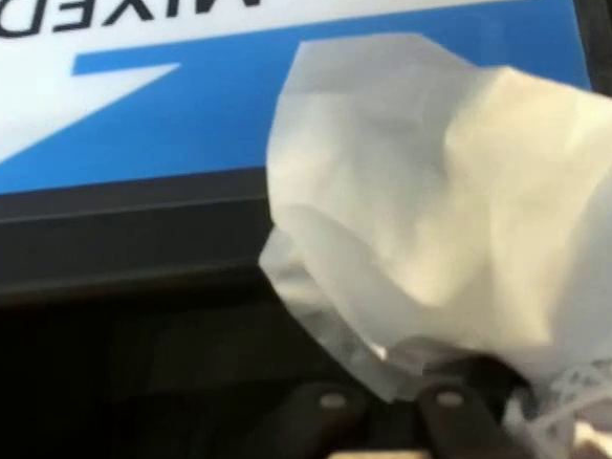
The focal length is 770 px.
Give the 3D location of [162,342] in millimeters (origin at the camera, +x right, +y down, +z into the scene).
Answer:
(-102, 82, 568)

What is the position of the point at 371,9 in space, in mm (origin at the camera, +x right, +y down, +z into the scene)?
(16, -51, 181)

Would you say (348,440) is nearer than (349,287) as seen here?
Yes

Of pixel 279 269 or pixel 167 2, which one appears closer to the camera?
pixel 279 269

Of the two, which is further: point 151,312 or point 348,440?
point 151,312

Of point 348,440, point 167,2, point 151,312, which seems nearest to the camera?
point 348,440

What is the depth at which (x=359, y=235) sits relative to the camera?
0.142 meters

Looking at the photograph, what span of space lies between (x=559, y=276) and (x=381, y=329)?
1.32 inches

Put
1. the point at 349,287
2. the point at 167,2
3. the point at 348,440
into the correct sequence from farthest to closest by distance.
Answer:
1. the point at 167,2
2. the point at 349,287
3. the point at 348,440

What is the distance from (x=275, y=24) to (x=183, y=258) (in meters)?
0.062

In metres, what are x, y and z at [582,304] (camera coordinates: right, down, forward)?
(0.048, 0.013, 0.130)

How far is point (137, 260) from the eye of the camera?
0.163 metres

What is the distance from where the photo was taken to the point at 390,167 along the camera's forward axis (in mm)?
142

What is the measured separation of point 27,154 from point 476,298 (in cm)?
10.8

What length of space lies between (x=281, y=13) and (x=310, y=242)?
68mm

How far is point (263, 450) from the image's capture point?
0.110 metres

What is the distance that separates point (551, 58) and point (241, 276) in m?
0.081

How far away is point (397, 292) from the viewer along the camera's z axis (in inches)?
5.48

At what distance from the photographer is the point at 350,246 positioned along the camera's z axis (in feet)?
0.468

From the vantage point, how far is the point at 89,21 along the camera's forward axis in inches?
7.81

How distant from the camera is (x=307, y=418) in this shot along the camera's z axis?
11.9cm

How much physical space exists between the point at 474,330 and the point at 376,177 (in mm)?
33

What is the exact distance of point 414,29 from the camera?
0.574 ft
